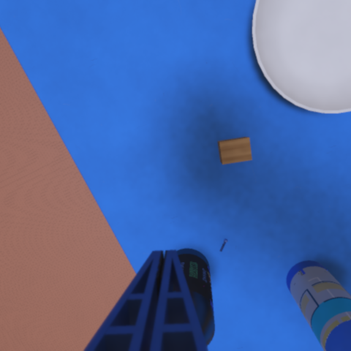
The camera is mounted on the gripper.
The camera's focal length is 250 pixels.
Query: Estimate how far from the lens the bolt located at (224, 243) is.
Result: 13.0 inches.
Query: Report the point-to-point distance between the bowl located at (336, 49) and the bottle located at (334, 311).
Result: 11.1 inches.
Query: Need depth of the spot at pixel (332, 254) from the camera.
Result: 12.7 inches.
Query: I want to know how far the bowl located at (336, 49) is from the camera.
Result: 10.9 inches.
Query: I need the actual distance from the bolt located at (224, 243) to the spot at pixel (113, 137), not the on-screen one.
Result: 7.8 inches.
